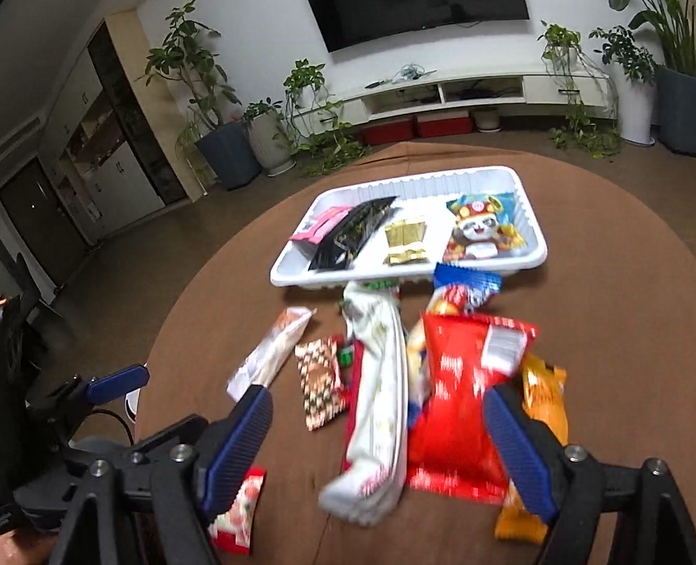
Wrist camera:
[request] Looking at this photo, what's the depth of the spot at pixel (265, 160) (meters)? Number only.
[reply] 2.185
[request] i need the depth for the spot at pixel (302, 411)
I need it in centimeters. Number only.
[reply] 23.8
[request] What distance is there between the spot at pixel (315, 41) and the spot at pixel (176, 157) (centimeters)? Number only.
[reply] 157.5
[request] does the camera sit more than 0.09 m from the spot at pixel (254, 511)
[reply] Yes
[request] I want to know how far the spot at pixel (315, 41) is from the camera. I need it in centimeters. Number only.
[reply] 173.5
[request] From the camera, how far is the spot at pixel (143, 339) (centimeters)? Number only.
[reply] 138.8
